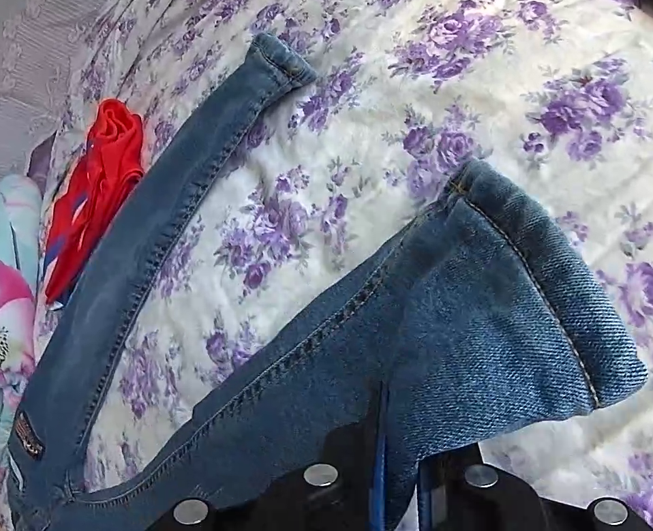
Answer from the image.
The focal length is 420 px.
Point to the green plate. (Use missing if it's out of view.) missing
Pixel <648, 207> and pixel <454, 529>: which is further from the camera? pixel <648, 207>
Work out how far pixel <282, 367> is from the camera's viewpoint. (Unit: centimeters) 18.0 cm
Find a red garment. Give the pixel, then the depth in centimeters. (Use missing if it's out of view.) <92, 191>, 40.7 cm
